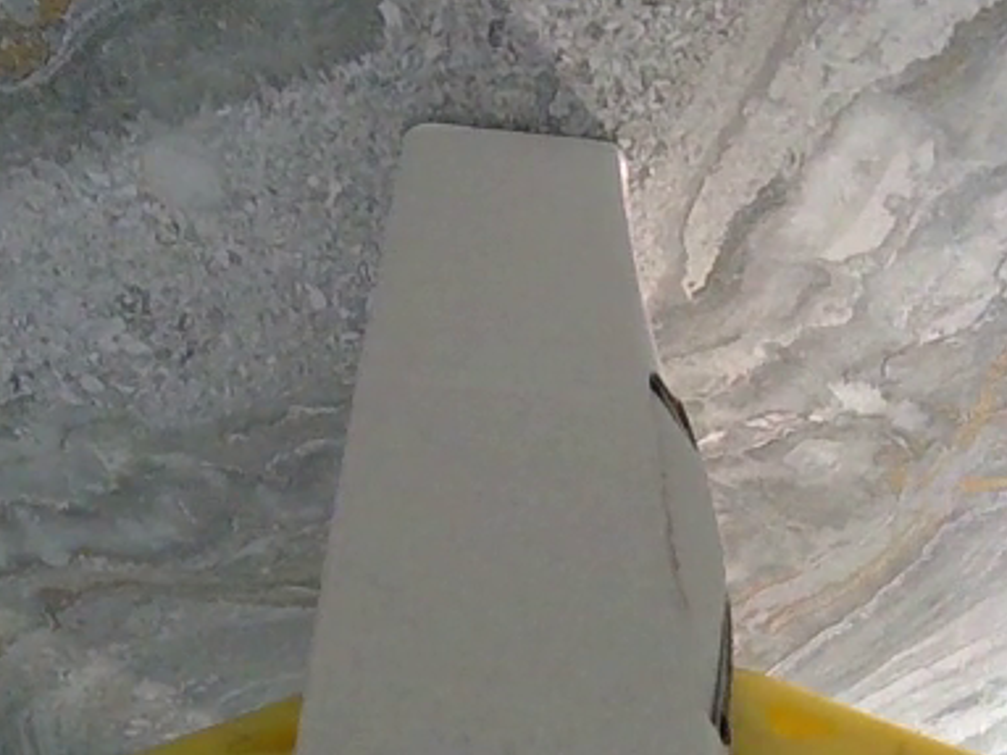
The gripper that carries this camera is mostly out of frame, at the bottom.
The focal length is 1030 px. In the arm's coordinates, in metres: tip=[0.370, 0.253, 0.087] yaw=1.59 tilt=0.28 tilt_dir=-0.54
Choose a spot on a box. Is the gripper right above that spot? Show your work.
Box: pixel (514, 582)
Where the gripper would land: (593, 278)
Error right in the image ≈ -0.001 m
Error up in the image ≈ 0.021 m (as if seen from straight overhead; perspective puts the point's pixel below the landing spot)
Image right, in the arm's axes = (cos(yaw), sin(yaw)) = (cos(1.59), sin(1.59)) = (-0.019, 1.000)
Image up, in the arm's axes = (-sin(yaw), cos(yaw)) = (-1.000, -0.019)
Move = error right × image right + error up × image up = -0.001 × (-0.019, 1.000) + 0.021 × (-1.000, -0.019) = (-0.021, -0.001) m
New position = tip + move = (0.370, 0.253) + (-0.021, -0.001) = (0.349, 0.252) m
Length of the move = √((-0.021)² + (-0.001)²) = 0.021 m
Lined up (within 0.02 m)? 0.021 ≥ 0.02, so no
